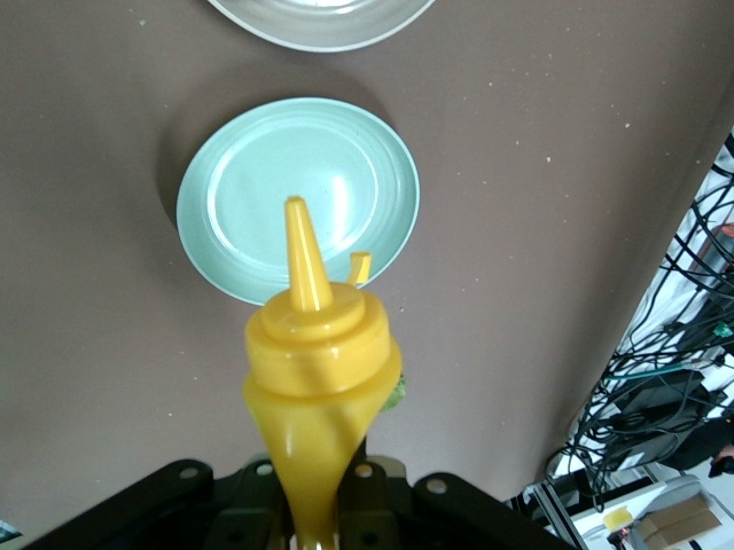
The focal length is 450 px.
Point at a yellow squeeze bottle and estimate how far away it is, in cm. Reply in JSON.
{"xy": [322, 348], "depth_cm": 10.6}
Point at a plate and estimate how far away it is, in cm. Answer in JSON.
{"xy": [319, 149], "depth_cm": 35.0}
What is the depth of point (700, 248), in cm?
67.3
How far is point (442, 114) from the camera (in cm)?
37.0
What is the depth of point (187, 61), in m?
0.288
